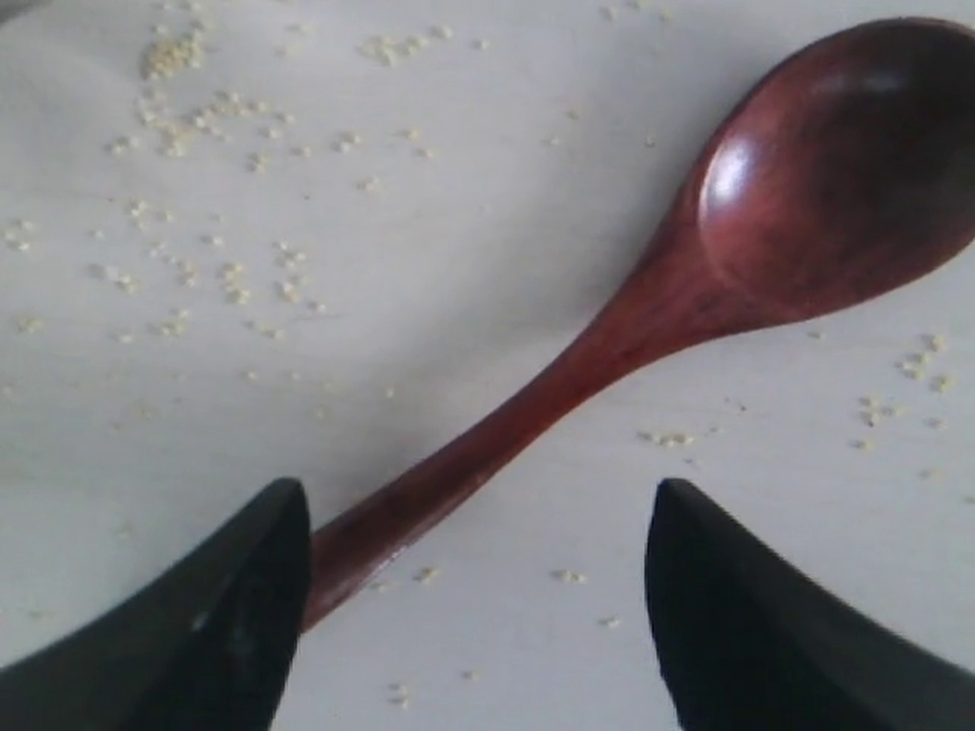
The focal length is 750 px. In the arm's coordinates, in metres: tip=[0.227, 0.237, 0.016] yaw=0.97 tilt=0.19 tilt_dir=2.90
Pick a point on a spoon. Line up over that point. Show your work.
Spoon: pixel (827, 194)
Spot straight below the gripper: (484, 499)
Offset right in the image ~ 0.054 m
Offset up in the image ~ 0.055 m
Image right, in the arm's axes = (cos(yaw), sin(yaw)) = (cos(0.97), sin(0.97)) = (0.565, 0.825)
Image up, in the arm's axes = (-sin(yaw), cos(yaw)) = (-0.825, 0.565)
Move = offset right * image right + offset up * image up = 0.054 * (0.565, 0.825) + 0.055 * (-0.825, 0.565) = (-0.015, 0.076) m
Target = tip + move = (0.227, 0.237) + (-0.015, 0.076) = (0.212, 0.313) m
Distance to move = sqrt((-0.015)**2 + 0.076**2) = 0.077 m
Lined up to begin with (within 0.02 m)? 0.077 >= 0.02, so no
